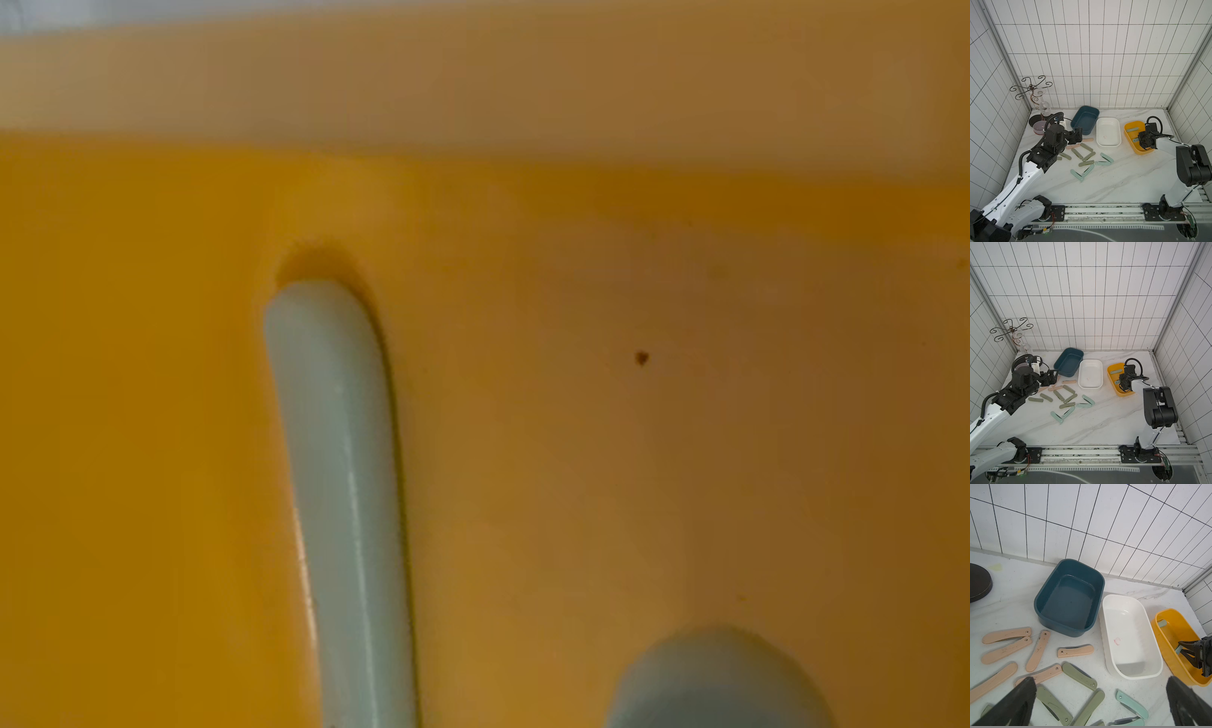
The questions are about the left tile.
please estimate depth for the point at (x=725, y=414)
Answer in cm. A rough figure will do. 11 cm
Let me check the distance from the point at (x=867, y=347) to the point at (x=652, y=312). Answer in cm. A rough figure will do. 3 cm
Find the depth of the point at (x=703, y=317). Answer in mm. 111 mm
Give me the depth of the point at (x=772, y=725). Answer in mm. 83 mm
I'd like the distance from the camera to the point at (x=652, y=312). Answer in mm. 116 mm
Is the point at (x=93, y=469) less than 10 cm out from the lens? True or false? false
